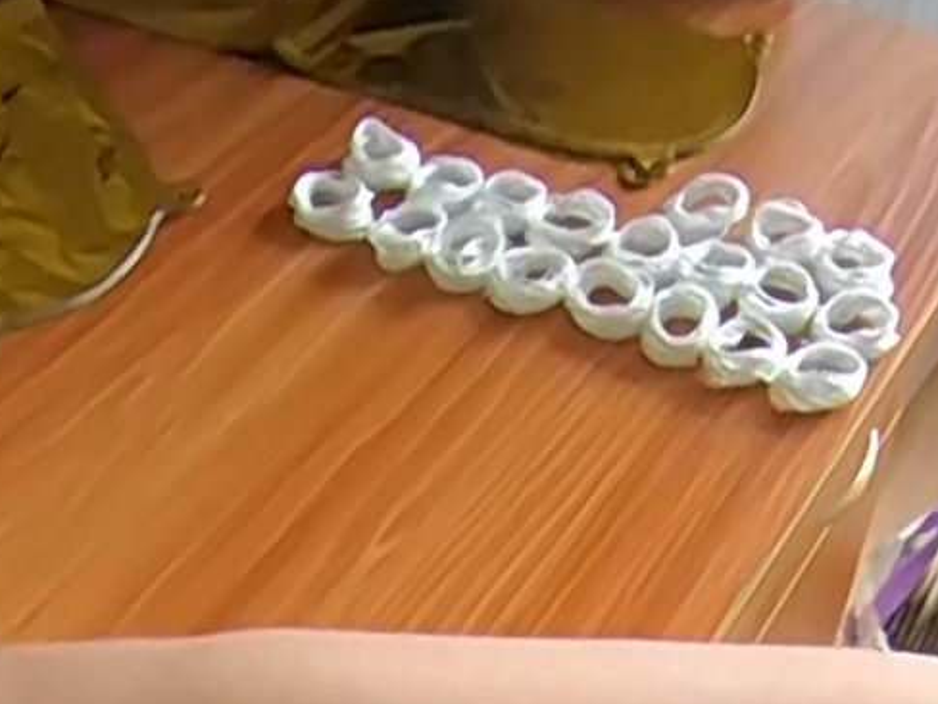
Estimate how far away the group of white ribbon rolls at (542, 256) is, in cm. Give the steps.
Opposite edges: (347, 149), (897, 340)
True span: about 21.2 cm
Span in pixels = sqrt((897 - 347)^2 + (340 - 149)^2) = 582 px
Focal length: about 1470 px
Distance from the camera = focal length * true span / span in pixels = 1470 * 21.2 / 582 = 53.5 cm
